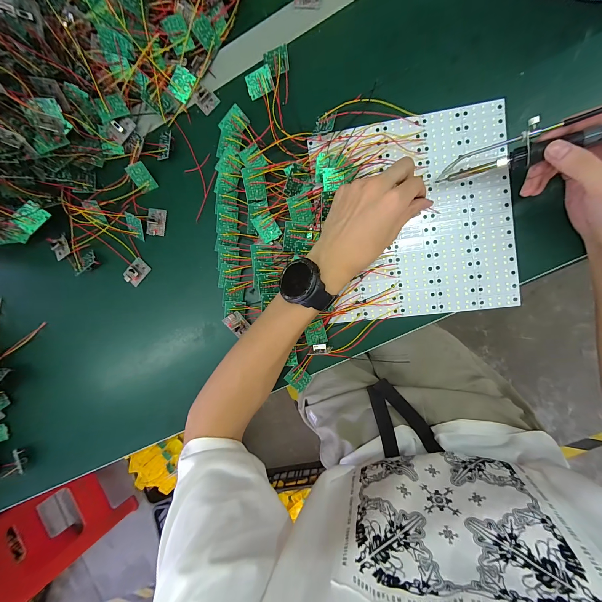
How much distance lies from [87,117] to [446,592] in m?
0.652

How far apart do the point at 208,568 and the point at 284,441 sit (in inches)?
40.92

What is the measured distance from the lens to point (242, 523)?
241 millimetres

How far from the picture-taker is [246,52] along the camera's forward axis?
35.1 centimetres

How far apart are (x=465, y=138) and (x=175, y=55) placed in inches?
14.87

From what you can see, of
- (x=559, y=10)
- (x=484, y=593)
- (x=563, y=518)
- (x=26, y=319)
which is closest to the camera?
(x=484, y=593)

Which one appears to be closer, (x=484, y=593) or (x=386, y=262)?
(x=484, y=593)

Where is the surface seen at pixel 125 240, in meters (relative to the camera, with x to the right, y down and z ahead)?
(-0.251, -0.087, 0.377)

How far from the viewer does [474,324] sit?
1.017 metres

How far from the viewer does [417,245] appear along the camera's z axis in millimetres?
326

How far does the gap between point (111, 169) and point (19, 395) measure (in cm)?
38.0

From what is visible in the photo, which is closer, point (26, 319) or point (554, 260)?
point (554, 260)

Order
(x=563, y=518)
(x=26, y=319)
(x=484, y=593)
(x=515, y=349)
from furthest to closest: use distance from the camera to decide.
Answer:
(x=515, y=349)
(x=26, y=319)
(x=563, y=518)
(x=484, y=593)

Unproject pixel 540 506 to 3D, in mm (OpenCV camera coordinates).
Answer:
(244, 209, 269)

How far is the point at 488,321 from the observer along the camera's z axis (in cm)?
101.0

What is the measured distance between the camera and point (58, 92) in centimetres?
31.9

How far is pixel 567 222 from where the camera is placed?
30.2cm

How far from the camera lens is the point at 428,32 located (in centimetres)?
31.8

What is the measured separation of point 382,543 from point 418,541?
1.52 inches

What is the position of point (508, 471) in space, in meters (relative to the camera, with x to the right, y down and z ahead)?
(0.255, 0.210, 0.325)

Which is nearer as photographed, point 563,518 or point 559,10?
point 563,518

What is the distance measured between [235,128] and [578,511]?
0.572 m

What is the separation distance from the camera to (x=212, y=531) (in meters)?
0.226
